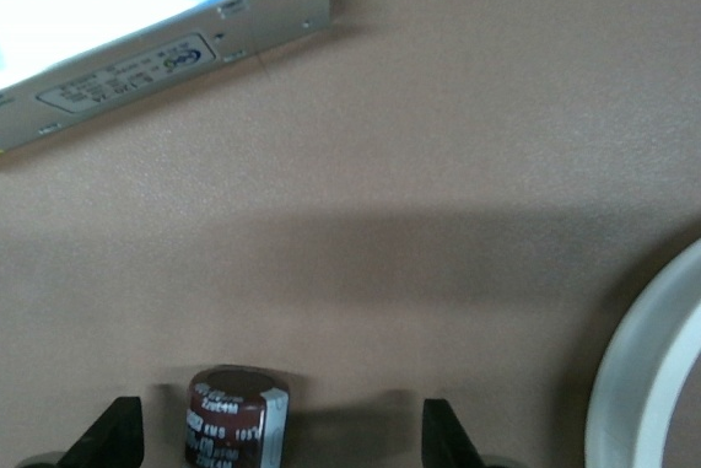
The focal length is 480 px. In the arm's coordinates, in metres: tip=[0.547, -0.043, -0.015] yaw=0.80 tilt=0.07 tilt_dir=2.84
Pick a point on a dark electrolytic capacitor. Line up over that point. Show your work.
Dark electrolytic capacitor: at (236, 418)
Going straight down, the gripper lands at: (282, 424)
Offset right in the picture: about -0.009 m
Offset up in the picture: about 0.015 m
Picture right, in the arm's axes = (cos(yaw), sin(yaw)) = (cos(0.80), sin(0.80)) = (0.697, 0.717)
Picture up, in the arm's axes = (-sin(yaw), cos(yaw)) = (-0.717, 0.697)
Move = offset right * picture right + offset up * picture up = -0.009 * (0.697, 0.717) + 0.015 * (-0.717, 0.697) = (-0.017, 0.004) m
Target = tip + move = (0.547, -0.043) + (-0.017, 0.004) = (0.530, -0.039) m
Length of the move = sqrt((-0.017)^2 + 0.004^2) = 0.017 m
Lined up to begin with (within 0.02 m)? 0.017 < 0.02, so yes
